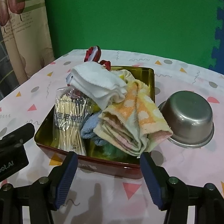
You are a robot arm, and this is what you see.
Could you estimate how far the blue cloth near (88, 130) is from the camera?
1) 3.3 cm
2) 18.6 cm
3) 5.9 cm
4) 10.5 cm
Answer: 2
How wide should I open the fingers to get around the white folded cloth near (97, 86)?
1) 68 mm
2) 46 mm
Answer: 2
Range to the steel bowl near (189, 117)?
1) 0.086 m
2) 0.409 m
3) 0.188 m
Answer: 3
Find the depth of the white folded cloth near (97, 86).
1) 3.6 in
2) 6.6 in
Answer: 2
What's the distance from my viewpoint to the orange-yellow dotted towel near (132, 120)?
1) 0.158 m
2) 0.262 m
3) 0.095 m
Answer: 1
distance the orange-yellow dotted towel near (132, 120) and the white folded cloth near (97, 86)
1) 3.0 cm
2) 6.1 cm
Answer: 2
